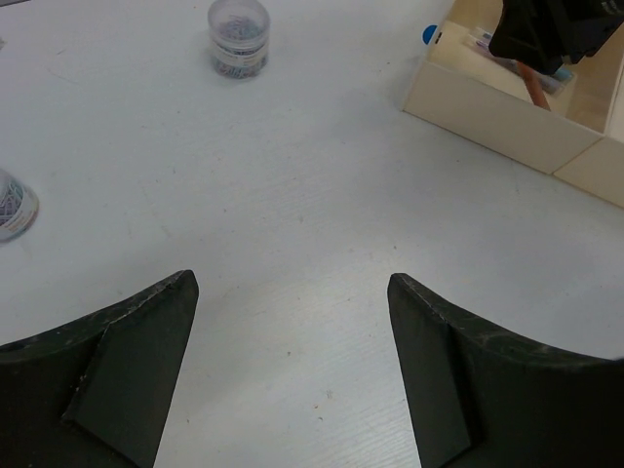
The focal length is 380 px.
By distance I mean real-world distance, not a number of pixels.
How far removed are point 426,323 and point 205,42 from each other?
1.349ft

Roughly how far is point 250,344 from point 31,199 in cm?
22.7

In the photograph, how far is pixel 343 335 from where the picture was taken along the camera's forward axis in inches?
12.54

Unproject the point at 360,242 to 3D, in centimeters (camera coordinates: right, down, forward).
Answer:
(5.0, 0.4, 34.7)

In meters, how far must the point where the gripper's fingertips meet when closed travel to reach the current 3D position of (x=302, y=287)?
0.182

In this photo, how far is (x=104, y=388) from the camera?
83mm

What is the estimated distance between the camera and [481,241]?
355mm

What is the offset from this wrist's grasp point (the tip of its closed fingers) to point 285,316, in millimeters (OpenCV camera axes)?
(-11, 49, 171)

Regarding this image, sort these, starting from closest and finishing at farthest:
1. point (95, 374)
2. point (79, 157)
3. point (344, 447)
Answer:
point (95, 374)
point (344, 447)
point (79, 157)

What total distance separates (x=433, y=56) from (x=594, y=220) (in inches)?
9.32

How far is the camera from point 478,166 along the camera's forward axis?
382 millimetres

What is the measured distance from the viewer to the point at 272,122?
1.255ft

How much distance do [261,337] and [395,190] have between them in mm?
184

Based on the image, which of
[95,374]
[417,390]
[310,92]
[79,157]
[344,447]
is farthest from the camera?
[310,92]

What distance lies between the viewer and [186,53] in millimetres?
404

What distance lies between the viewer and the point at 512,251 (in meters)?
0.354

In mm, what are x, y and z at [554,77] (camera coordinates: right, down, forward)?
(275, -176, 417)

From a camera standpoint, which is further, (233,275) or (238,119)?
(238,119)

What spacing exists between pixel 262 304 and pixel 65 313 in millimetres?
161

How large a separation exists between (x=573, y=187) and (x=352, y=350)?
27.9 centimetres

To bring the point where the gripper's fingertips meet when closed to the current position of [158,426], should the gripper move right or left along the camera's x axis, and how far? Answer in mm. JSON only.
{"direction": "left", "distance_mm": 39}

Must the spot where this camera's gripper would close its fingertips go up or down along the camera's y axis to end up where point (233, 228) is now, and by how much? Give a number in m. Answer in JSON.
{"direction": "up", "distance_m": 0.025}

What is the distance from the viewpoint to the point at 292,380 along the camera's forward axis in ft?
0.999

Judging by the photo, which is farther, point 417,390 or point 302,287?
point 302,287

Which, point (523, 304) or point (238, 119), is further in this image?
point (238, 119)

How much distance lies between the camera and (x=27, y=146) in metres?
0.356

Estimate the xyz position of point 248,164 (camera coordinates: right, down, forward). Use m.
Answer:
(-0.054, -0.070, 0.365)
